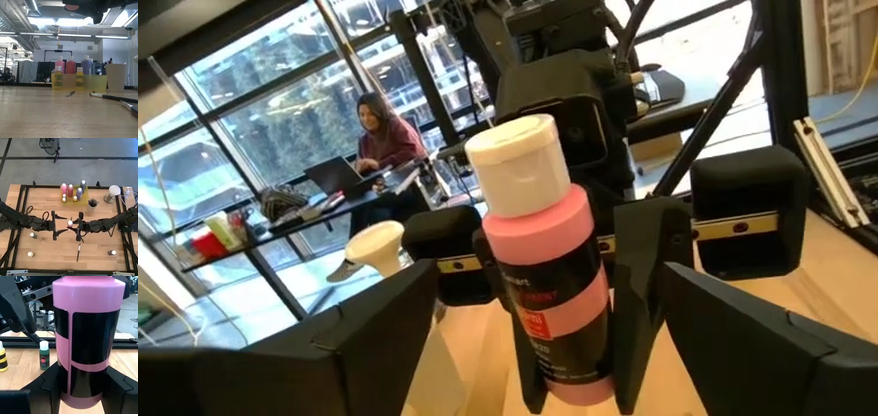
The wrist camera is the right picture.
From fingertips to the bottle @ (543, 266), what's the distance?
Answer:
Distance is 4 millimetres.
